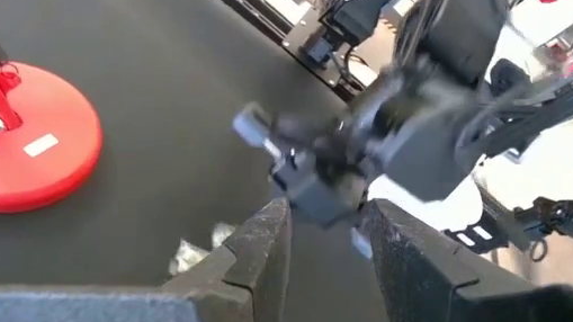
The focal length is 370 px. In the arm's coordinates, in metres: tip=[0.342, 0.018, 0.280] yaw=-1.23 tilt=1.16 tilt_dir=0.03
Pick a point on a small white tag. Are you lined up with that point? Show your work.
Small white tag: at (46, 141)
Spot straight below the gripper: below the picture
Gap right in the picture ≈ -0.120 m
Gap up in the picture ≈ 0.165 m
Picture right, in the arm's axes = (cos(yaw), sin(yaw)) = (cos(-1.23), sin(-1.23)) = (0.334, -0.942)
Picture up, in the arm's axes = (-sin(yaw), cos(yaw)) = (0.942, 0.334)
Move = gap right * picture right + gap up * picture up = -0.120 * (0.334, -0.942) + 0.165 * (0.942, 0.334) = (0.115, 0.168) m
New position = tip + move = (0.342, 0.018) + (0.115, 0.168) = (0.457, 0.186) m
Length of the move = sqrt(0.115^2 + 0.168^2) = 0.204 m
Lined up (within 0.02 m)? 0.204 >= 0.02, so no
